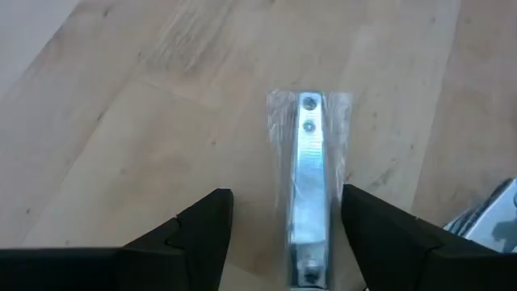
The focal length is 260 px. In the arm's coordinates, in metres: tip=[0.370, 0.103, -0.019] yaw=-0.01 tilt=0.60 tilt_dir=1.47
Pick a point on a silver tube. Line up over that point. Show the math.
Silver tube: at (308, 186)
Spot straight below the gripper: (284, 193)
Offset right in the image ≈ 0.007 m
Offset up in the image ≈ 0.001 m
Image right, in the arm's axes = (cos(yaw), sin(yaw)) = (cos(-0.01), sin(-0.01)) = (1.000, -0.010)
Image up, in the arm's axes = (-sin(yaw), cos(yaw)) = (0.010, 1.000)
Move = offset right · image right + offset up · image up = 0.007 · (1.000, -0.010) + 0.001 · (0.010, 1.000) = (0.007, 0.001) m
Target = tip + move = (0.370, 0.103) + (0.007, 0.001) = (0.377, 0.104) m
Length of the move = √(0.007² + 0.001²) = 0.007 m
Already lined up (within 0.02 m)? 0.007 < 0.02, so yes
